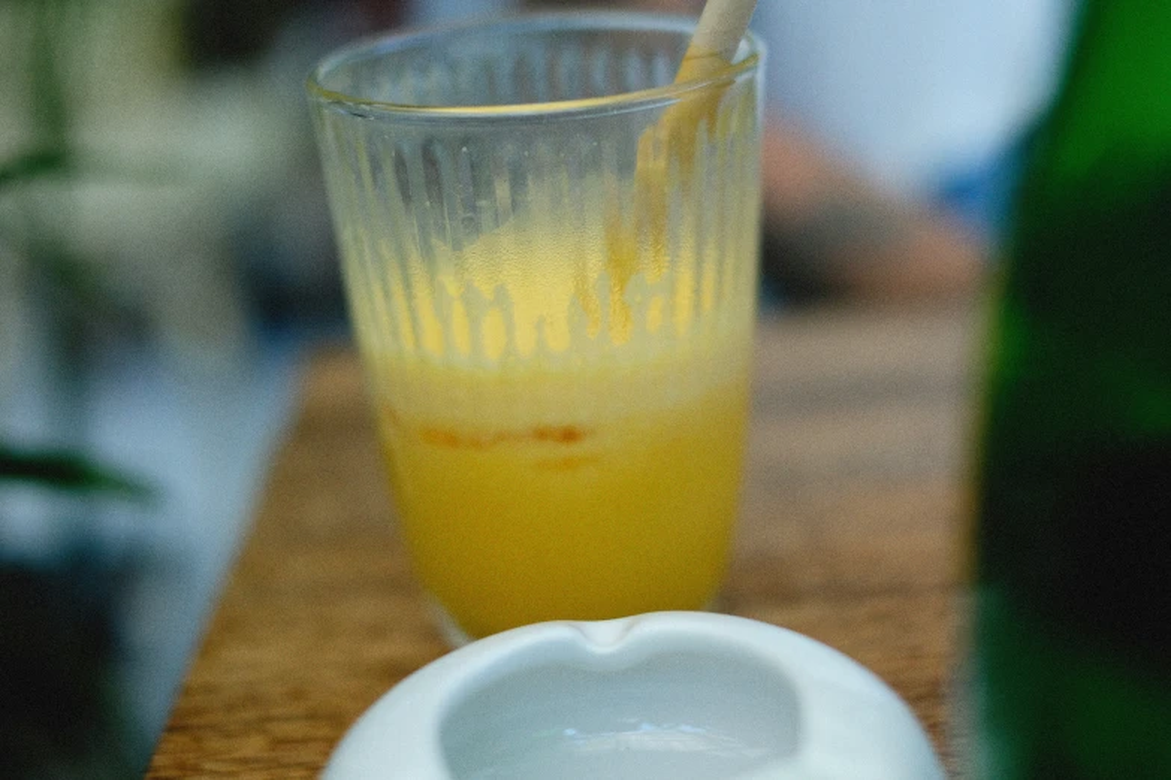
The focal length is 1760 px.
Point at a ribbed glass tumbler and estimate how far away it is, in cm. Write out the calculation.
Location: (551, 305)
Endpoints: (519, 18), (586, 619)
Span in pixels = sqrt((586 - 519)**2 + (619 - 18)**2) = 605 px
True span ~ 10.7 cm
Distance = focal length * true span / span in pixels = 1760 * 10.7 / 605 = 31.1 cm
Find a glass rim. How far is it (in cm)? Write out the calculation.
Location: (525, 109)
Endpoints: (305, 82), (758, 56)
Span in pixels = sqrt((758 - 305)**2 + (82 - 56)**2) = 454 px
True span ~ 7.9 cm
Distance = focal length * true span / span in pixels = 1760 * 7.9 / 454 = 30.6 cm
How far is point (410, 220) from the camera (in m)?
0.31
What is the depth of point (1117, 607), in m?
0.31
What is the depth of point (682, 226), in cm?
30.5
